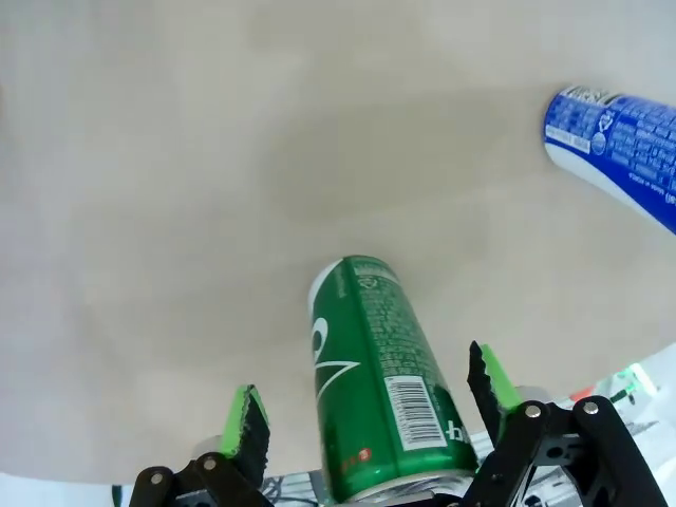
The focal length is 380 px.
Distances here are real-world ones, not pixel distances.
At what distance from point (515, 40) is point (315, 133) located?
0.11 m

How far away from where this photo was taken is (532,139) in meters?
0.18

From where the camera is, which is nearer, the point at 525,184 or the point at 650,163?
the point at 650,163

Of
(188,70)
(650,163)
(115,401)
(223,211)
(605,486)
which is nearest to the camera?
(605,486)

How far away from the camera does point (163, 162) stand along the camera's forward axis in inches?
6.67

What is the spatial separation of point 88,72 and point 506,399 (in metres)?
0.23

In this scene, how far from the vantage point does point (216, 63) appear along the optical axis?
0.15 metres

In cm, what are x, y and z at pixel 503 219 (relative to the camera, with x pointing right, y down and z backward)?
(9.0, -3.0, -20.5)

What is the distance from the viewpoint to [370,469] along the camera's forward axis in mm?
94

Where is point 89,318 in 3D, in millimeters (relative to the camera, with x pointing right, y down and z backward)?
(-168, 30, -210)

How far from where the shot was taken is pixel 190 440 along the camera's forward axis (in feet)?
0.92

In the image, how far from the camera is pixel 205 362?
0.774 ft

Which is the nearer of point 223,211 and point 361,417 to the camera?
point 361,417

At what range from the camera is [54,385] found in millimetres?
237

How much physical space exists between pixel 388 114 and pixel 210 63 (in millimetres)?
87

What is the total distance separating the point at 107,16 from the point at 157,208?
10.5cm

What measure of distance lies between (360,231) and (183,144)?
0.10m

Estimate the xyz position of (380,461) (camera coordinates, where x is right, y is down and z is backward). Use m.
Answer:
(0.009, 0.051, -0.095)

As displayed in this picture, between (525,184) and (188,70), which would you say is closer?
(188,70)

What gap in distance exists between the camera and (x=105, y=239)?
0.608 ft

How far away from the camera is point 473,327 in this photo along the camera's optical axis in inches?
9.60

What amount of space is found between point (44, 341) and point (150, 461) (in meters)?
0.15

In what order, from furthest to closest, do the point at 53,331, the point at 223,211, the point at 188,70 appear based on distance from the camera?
1. the point at 53,331
2. the point at 223,211
3. the point at 188,70
